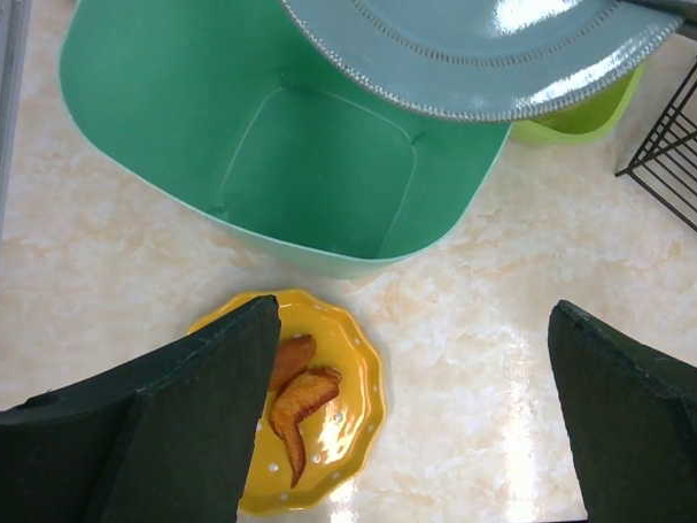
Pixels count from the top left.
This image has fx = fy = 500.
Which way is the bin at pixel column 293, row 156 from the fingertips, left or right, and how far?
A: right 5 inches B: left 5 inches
B
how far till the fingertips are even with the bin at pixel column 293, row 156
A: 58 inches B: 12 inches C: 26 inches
B
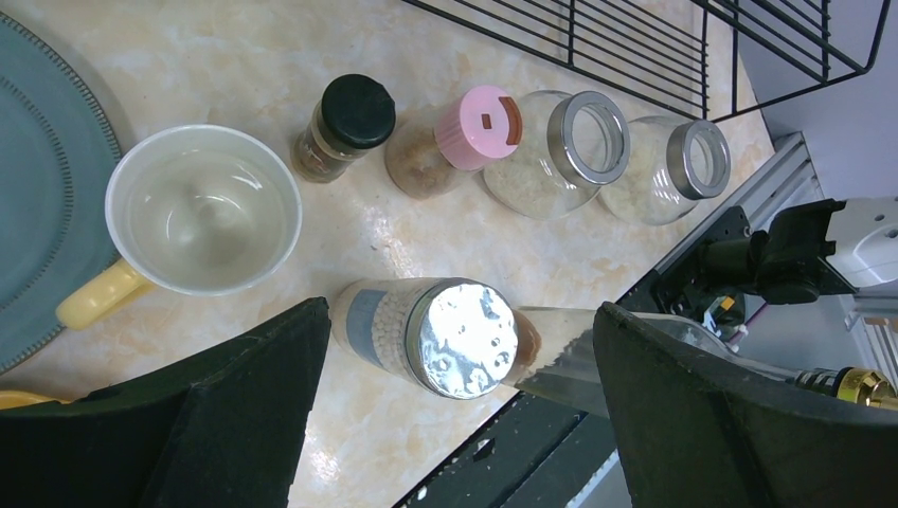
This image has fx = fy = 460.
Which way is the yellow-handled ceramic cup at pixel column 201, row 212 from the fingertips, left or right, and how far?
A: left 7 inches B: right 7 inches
A
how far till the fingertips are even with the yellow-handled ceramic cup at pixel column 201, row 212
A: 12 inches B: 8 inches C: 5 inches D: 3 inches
C
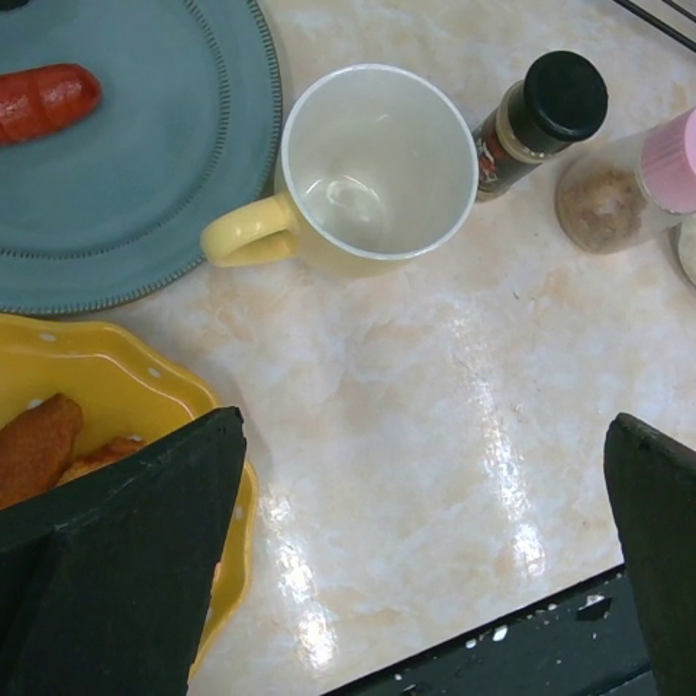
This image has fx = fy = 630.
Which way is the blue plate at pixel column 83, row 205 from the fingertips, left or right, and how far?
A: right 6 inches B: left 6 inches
B
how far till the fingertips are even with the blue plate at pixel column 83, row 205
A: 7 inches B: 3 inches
A
